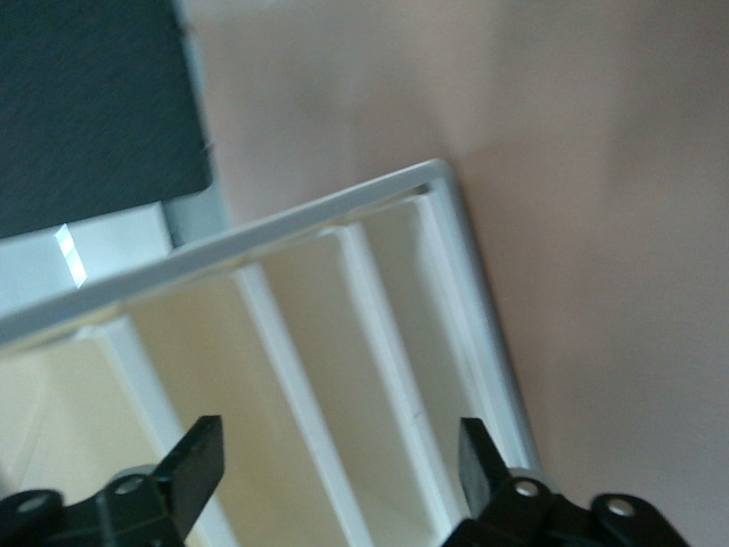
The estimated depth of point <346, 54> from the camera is 14.0 in.
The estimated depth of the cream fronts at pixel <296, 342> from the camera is 9.8 in.
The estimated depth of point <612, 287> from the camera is 9.8 in.
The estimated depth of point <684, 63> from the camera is 7.4 in.
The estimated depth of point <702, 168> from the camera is 7.7 in.
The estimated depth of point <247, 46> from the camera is 18.6 in.
